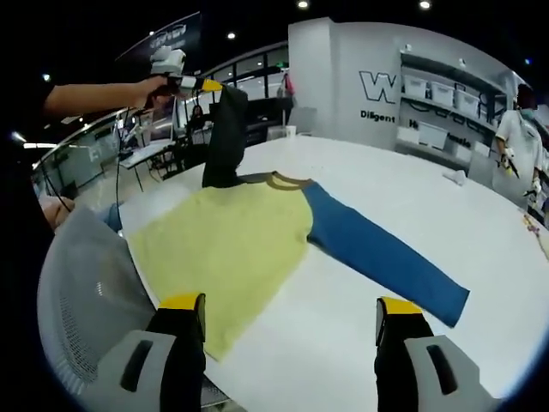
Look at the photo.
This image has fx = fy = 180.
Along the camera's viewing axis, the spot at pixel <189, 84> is two hundred sixty-eight millimetres out.
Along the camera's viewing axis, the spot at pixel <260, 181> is five hundred nineteen millimetres out.
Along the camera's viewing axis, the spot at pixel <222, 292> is two hundred twenty-six millimetres out.
